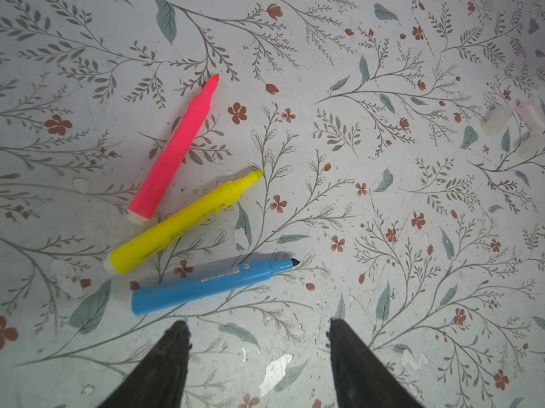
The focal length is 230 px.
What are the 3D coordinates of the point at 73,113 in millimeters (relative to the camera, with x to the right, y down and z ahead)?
(-141, -60, 155)

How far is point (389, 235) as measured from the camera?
221mm

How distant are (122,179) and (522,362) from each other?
1.344ft

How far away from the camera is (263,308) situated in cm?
17.8

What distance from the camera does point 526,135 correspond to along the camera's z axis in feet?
0.98

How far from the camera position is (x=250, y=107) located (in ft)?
0.64

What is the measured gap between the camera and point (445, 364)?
0.727 feet

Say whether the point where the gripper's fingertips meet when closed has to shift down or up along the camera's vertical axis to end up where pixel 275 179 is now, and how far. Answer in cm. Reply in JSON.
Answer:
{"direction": "up", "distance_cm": 7.0}

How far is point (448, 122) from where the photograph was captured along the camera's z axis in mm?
262

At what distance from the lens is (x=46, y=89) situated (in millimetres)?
152

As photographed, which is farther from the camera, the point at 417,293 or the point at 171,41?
the point at 417,293

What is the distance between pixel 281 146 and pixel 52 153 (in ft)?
0.54

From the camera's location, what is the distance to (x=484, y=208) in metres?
0.26

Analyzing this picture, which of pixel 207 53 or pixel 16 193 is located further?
pixel 207 53

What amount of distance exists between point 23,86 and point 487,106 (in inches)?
17.73

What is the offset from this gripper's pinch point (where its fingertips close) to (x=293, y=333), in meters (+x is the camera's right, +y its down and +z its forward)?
(0.022, 0.046, 0.088)

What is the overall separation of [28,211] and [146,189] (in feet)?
0.24

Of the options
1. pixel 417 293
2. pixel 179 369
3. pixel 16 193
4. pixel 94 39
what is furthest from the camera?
pixel 417 293

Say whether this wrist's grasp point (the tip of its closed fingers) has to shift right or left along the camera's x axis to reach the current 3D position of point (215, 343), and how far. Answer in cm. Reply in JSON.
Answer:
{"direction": "left", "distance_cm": 3.6}

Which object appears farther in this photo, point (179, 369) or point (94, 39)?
point (94, 39)

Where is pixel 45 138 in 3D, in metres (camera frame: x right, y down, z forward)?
(-0.155, -0.042, 0.148)

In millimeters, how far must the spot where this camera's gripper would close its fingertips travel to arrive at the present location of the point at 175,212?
108

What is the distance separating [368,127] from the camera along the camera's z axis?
0.23 meters

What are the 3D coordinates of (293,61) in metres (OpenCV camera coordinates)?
(0.018, -0.125, 0.213)

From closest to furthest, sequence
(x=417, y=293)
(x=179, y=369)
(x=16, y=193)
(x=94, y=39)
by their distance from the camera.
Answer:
(x=179, y=369) → (x=16, y=193) → (x=94, y=39) → (x=417, y=293)

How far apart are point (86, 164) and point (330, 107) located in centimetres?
20.4

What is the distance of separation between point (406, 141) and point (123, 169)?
26.1 cm
